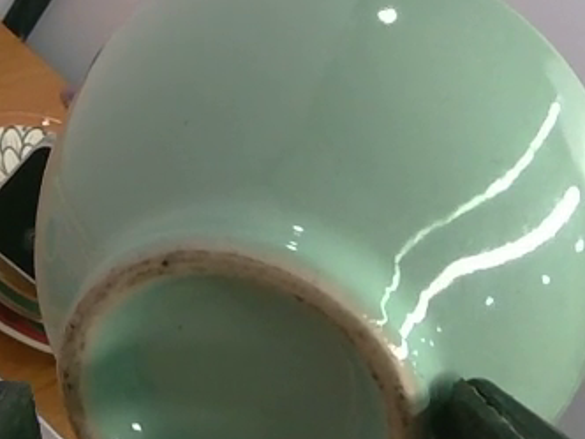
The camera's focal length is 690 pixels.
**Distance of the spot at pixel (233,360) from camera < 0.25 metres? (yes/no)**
yes

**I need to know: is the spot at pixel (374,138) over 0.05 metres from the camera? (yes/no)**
yes

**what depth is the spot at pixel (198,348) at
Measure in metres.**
0.099 metres

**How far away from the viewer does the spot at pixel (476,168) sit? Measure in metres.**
0.101 metres

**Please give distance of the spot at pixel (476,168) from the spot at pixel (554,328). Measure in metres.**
0.028 metres

